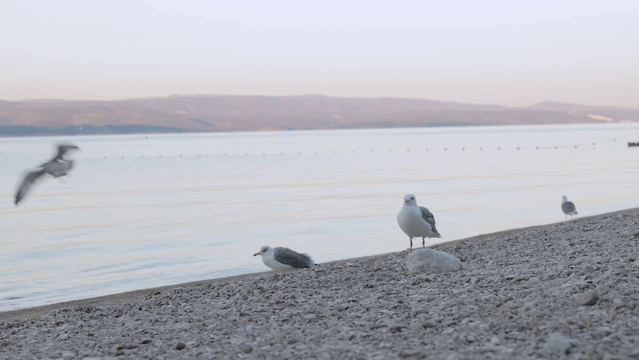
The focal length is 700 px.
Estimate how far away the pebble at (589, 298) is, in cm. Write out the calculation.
Edge pixels: (579, 298), (599, 298)
Physical size ≈ 17.7 cm
Size in the image = 599 − 579 = 20 px
Distance from the camera = focal length × physical size ÷ size in the image = 700 × 17.7 ÷ 20 = 619.5 cm
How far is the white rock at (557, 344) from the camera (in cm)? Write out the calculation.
Edge pixels: (543, 346), (571, 346)
Physical size ≈ 19.5 cm
Size in the image = 571 − 543 = 28 px
Distance from the camera = focal length × physical size ÷ size in the image = 700 × 19.5 ÷ 28 = 487.5 cm
